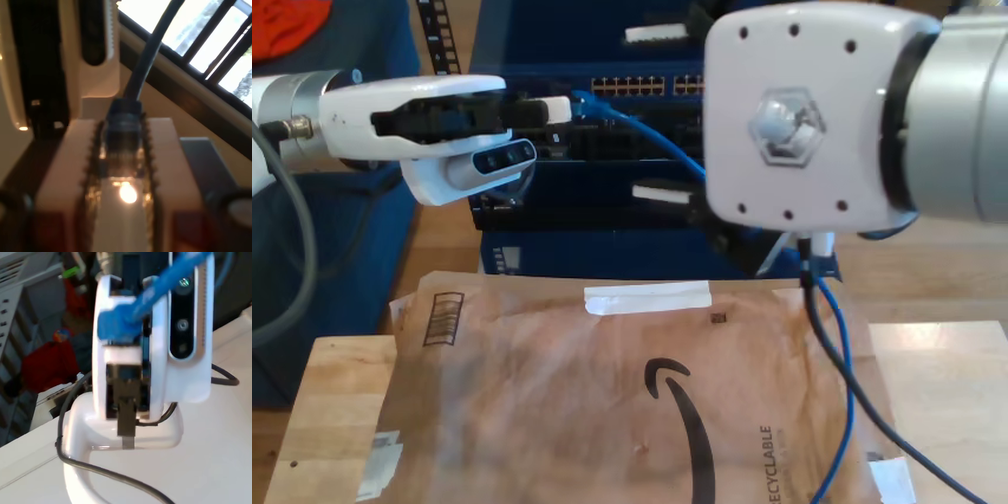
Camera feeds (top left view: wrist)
Prompt: How far off is the surface at (213,90) from whoever took this picture? (in meters) Just the number.
Response: 3.27

Prompt: I need to know: is the surface at (246,97) over 2 m from the camera?
Response: Yes

Prompt: Along the viewing direction, how far away is the surface at (201,218)? (in meters) Just the number.
Response: 0.07

